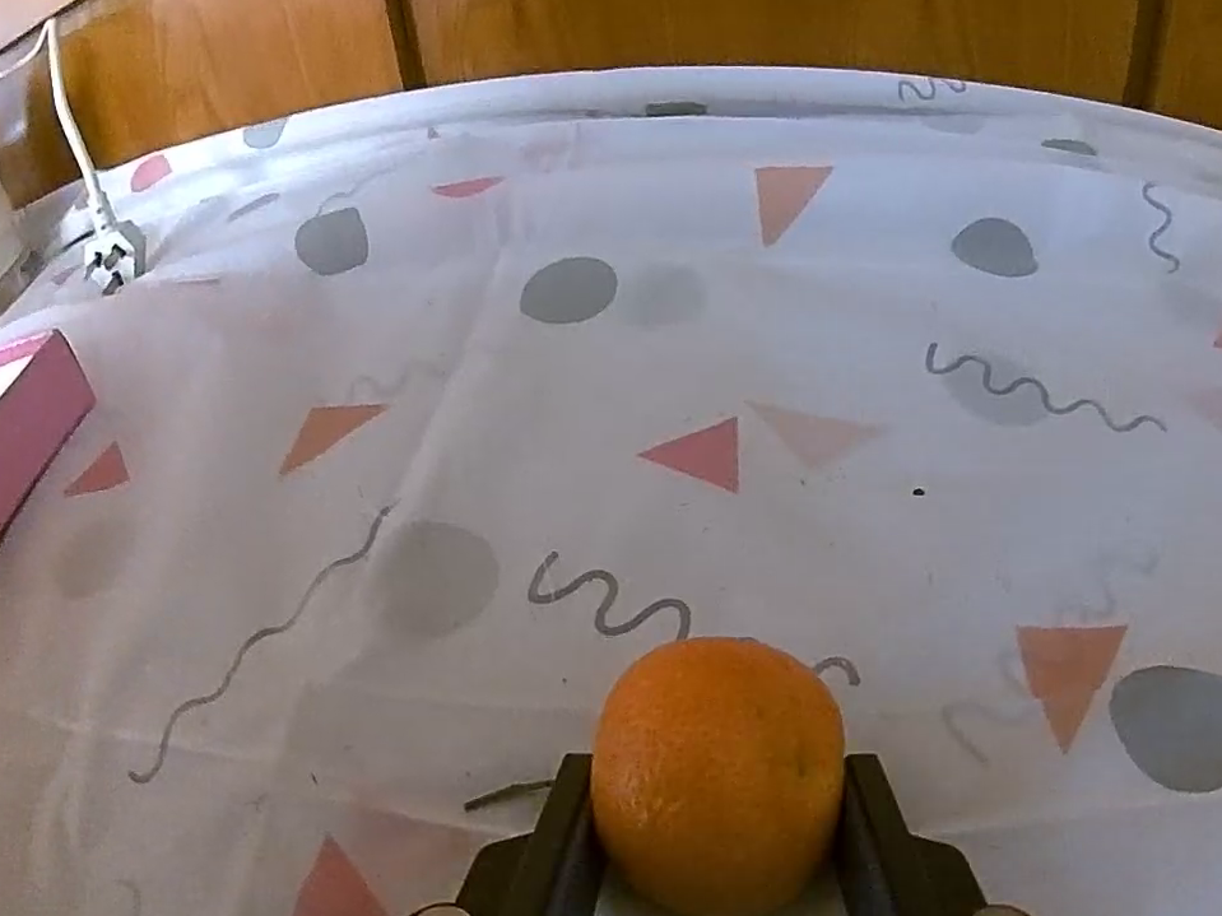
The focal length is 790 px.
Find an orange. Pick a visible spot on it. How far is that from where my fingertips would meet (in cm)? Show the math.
Where the fingertips would meet: pixel (722, 784), depth ≈ 12.9 cm
Orange: pixel (719, 775), depth ≈ 9.8 cm
Forward = object depth - fingertip depth = 9.8 - 12.9 = -3.1 cm
Right of the fingertips ≈ -0.1 cm
Down from the fingertips ≈ -1.0 cm
Straight-line distance = √(forward² + right² + down²) = √((-3.1)² + (-0.1)² + (-1.0)²) = 3.3 cm
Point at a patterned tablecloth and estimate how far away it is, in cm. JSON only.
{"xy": [863, 393], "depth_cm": 19.3}
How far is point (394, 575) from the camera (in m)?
0.158
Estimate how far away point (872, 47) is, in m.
0.322
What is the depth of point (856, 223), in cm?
23.5
